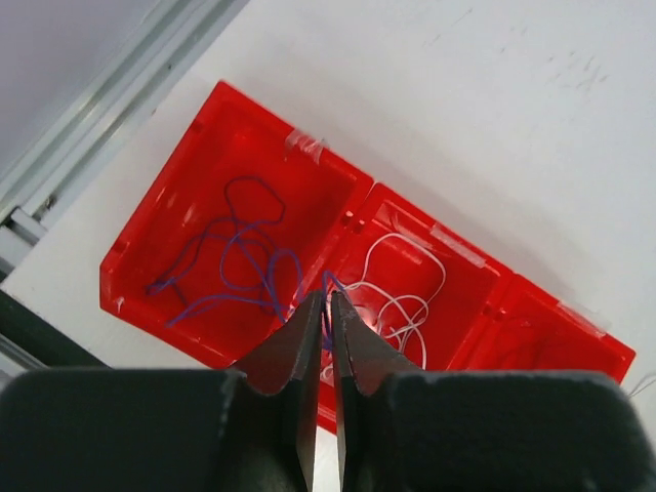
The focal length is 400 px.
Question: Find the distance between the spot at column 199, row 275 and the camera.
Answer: The distance between the lens and the spot at column 199, row 275 is 12.9 inches.

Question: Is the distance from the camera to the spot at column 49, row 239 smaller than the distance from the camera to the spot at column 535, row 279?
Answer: yes

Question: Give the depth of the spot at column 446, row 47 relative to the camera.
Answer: The distance between the lens and the spot at column 446, row 47 is 13.9 inches.

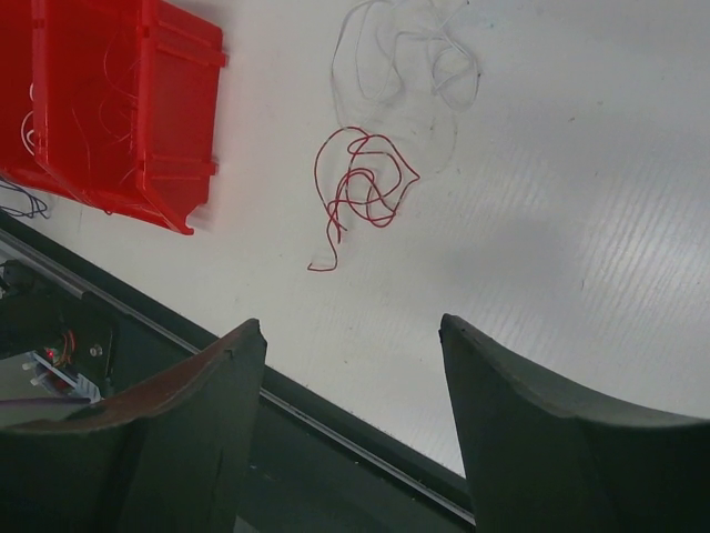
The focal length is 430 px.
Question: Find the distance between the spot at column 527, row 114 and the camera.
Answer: The distance between the lens and the spot at column 527, row 114 is 10.6 inches.

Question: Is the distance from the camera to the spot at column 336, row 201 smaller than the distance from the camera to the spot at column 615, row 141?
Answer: no

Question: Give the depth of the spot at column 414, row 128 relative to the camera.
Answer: The distance between the lens and the spot at column 414, row 128 is 11.8 inches.

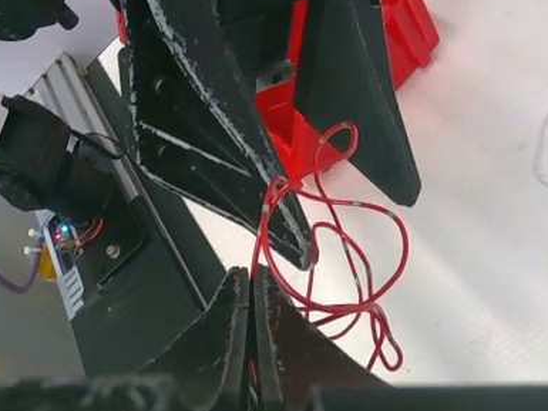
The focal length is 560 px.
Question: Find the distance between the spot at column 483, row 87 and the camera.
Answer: The distance between the lens and the spot at column 483, row 87 is 16.6 inches.

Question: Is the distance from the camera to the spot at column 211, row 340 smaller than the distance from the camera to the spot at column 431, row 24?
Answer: yes

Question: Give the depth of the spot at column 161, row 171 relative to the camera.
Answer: The distance between the lens and the spot at column 161, row 171 is 8.3 inches.

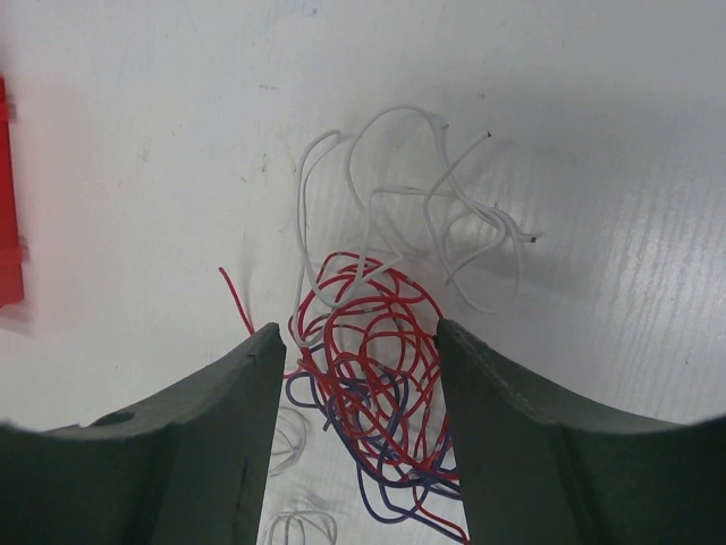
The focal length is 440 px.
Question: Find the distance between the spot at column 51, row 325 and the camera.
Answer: The distance between the lens and the spot at column 51, row 325 is 11.3 inches.

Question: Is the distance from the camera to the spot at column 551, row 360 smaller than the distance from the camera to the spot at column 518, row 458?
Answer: no

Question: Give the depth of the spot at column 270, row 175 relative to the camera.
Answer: The distance between the lens and the spot at column 270, row 175 is 8.1 inches.

